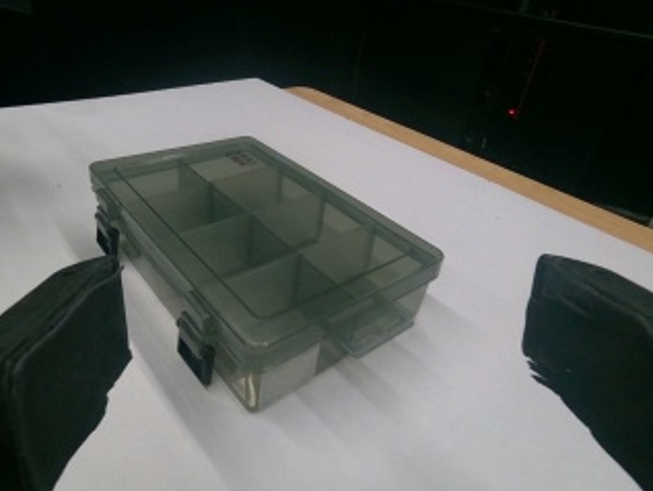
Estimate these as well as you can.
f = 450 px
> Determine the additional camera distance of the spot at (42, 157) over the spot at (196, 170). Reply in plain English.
The offset in depth of the spot at (42, 157) relative to the spot at (196, 170) is 2.5 in.
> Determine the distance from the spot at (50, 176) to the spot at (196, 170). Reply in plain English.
From the spot at (50, 176) to the spot at (196, 170) it is 5.8 in.
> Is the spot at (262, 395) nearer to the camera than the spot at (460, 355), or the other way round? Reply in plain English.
Comparing the spot at (460, 355) with the spot at (262, 395), the nearer to the camera is the spot at (262, 395).
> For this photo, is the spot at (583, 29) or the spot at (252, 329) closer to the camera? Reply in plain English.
The spot at (583, 29) and the spot at (252, 329) differ in depth, and the closer of them is the spot at (252, 329).
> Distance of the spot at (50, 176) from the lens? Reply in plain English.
The distance between the camera and the spot at (50, 176) comes out to 14.3 in.
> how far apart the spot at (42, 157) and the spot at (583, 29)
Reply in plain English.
The real-world distance between the spot at (42, 157) and the spot at (583, 29) is approximately 51.4 in.
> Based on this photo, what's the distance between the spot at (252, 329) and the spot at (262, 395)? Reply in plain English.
Taking depth into account, the spot at (252, 329) and the spot at (262, 395) are 1.4 in apart.
